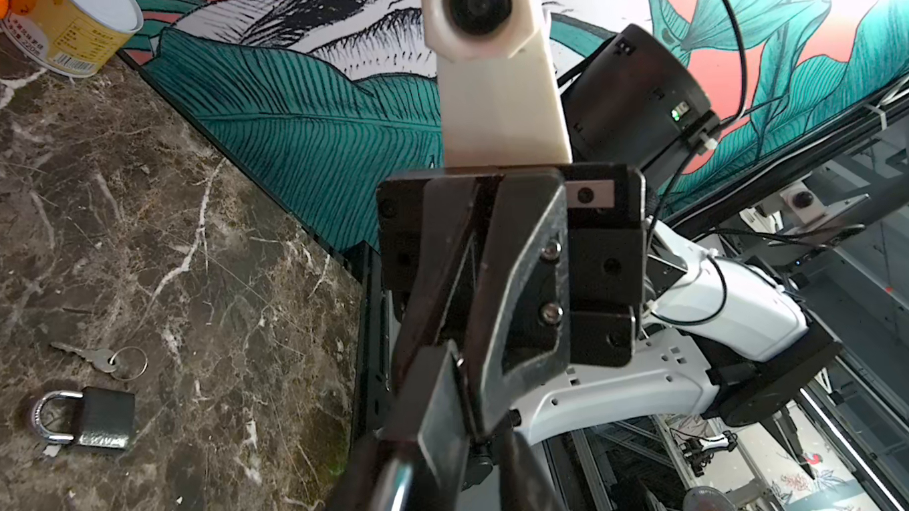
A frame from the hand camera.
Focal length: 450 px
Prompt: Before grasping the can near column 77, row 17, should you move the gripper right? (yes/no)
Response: no

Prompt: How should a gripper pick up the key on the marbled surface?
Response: Because the key is thin and lies flat, grip its metal ring or edges gently with the fingertips close to the surface.

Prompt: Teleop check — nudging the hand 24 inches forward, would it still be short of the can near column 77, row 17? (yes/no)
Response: no

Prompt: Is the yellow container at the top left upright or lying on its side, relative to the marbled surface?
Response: It is standing upright on the marbled surface.

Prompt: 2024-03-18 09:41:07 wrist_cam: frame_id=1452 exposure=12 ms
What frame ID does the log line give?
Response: The log line gives the frame ID as 1452.

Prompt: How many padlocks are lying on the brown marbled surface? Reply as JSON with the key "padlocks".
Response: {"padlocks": 1}

